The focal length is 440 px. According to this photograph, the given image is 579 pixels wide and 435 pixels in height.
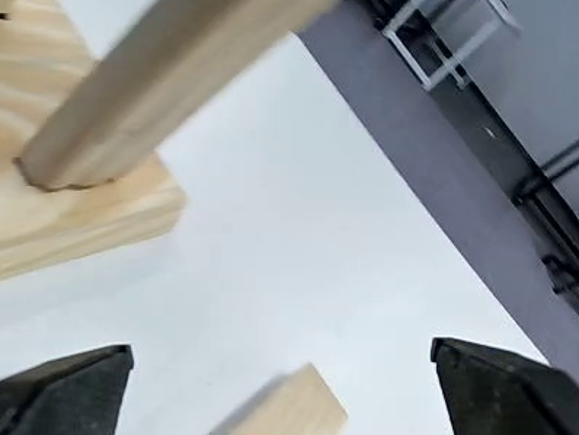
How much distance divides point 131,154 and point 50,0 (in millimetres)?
118

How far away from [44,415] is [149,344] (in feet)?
0.43

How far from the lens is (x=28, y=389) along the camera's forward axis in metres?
0.07

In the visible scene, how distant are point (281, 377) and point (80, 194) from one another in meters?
0.13

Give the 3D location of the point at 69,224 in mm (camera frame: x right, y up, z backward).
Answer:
(-84, -3, -172)

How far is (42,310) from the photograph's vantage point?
0.17 meters

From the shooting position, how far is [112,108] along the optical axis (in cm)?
14.9

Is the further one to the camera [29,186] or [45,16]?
[45,16]

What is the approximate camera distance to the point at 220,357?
0.21 m

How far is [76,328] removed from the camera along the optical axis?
0.582 ft

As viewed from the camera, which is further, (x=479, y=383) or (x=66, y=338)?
(x=66, y=338)

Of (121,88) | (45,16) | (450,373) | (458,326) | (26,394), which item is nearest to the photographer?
(26,394)

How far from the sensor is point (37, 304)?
6.87 inches

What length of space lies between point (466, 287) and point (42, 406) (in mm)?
397

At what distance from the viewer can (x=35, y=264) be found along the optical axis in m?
0.18

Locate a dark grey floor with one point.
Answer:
(492, 122)

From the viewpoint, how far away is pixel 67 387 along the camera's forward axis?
7.0 centimetres

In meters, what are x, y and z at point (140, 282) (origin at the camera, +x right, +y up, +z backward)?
(-0.071, -0.031, -0.207)
